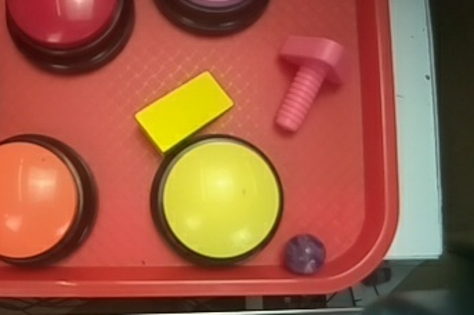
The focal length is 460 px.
Query: If the small hot-pink toy bolt at pixel [303, 79] and the yellow button at pixel [219, 198] traded places, would the small hot-pink toy bolt at pixel [303, 79] then be on the left or right of the yellow button at pixel [219, 198] in the photo?
Result: left
Query: Is a leftward move in the image the correct choice for getting from the small hot-pink toy bolt at pixel [303, 79] to the yellow button at pixel [219, 198]?
Result: yes
